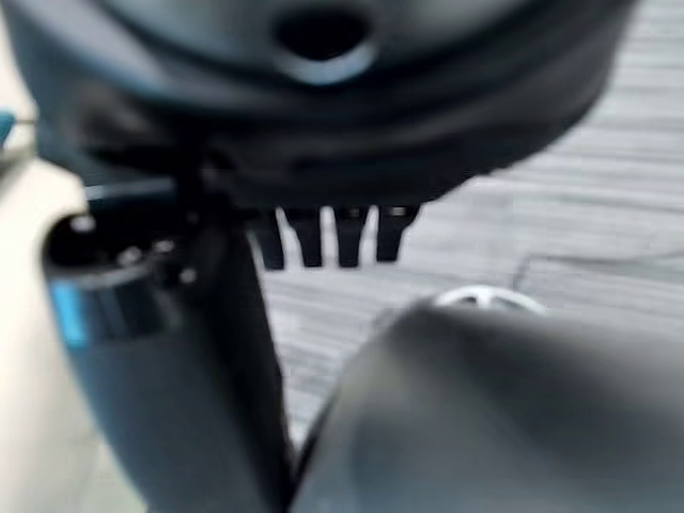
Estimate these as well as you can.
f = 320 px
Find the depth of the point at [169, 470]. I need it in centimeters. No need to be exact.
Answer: Approximately 7 cm.
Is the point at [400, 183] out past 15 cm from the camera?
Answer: no
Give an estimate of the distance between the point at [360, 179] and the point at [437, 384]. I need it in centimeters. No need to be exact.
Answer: My estimate is 5 cm.
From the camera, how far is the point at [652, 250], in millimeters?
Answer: The depth is 601 mm.
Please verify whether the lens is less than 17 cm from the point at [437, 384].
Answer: yes
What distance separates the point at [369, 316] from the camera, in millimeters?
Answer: It's roughly 701 mm from the lens.
